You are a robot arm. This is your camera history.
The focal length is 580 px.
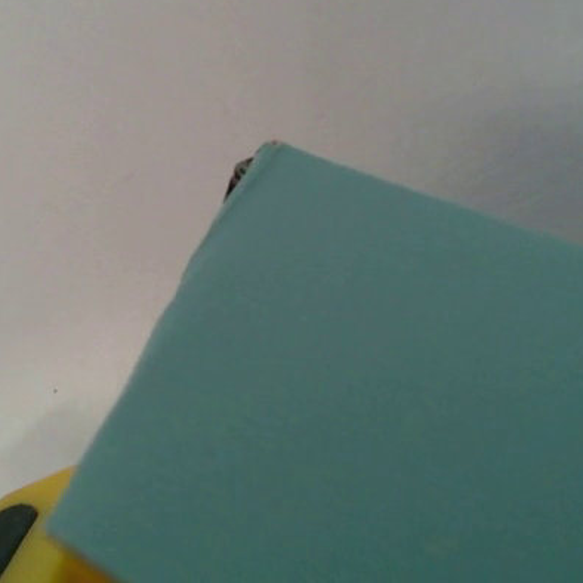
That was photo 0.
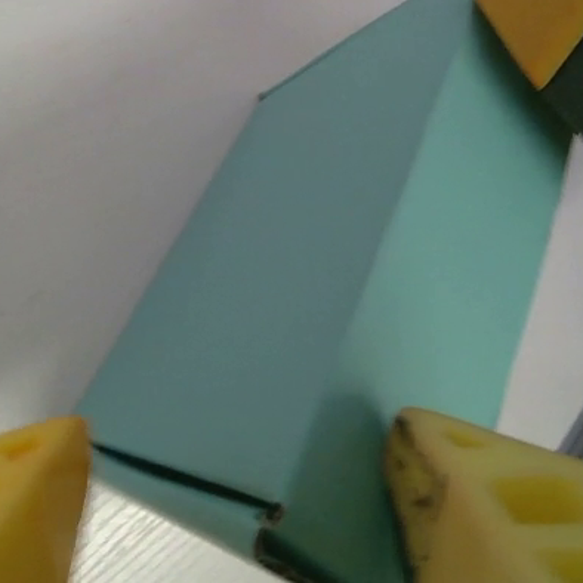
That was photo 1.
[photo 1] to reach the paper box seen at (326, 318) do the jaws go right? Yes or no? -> yes
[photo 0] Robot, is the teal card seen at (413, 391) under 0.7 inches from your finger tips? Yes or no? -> no
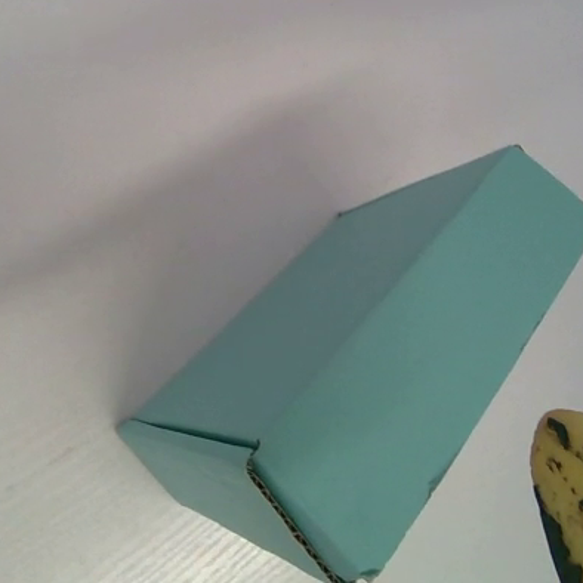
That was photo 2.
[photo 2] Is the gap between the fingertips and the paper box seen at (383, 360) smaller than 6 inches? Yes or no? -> yes
